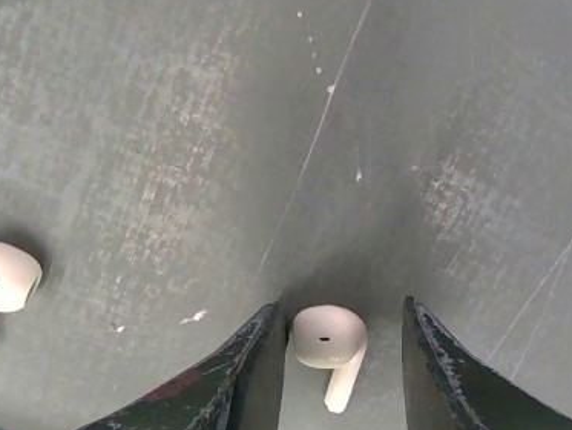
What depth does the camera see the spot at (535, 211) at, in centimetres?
14.1
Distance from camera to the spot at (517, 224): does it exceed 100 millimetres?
Yes
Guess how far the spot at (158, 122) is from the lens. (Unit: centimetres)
13.9
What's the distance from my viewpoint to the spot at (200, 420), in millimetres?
79
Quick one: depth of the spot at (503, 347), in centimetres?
15.3
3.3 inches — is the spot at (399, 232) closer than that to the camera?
No
